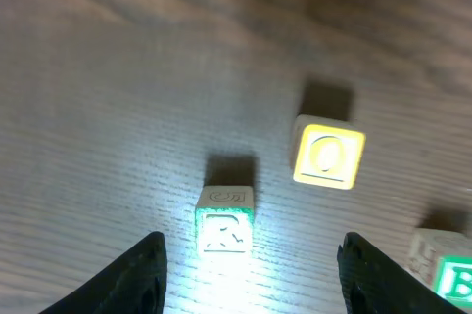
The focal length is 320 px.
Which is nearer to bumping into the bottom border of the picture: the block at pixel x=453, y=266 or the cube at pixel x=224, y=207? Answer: The block.
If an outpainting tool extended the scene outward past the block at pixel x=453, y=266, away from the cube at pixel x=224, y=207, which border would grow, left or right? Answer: Right.
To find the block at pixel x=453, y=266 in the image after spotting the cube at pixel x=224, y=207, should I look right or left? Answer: Right.
